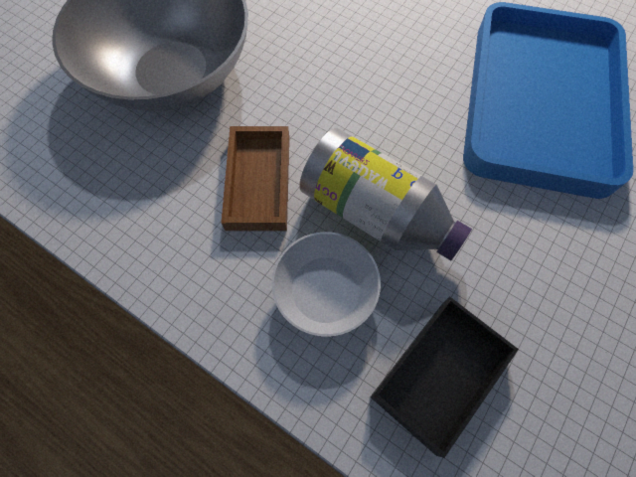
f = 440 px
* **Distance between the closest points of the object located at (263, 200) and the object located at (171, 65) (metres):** 0.035
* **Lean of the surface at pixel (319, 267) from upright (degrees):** 90
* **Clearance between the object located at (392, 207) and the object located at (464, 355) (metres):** 0.028
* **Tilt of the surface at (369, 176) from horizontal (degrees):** 11
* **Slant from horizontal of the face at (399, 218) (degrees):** 39
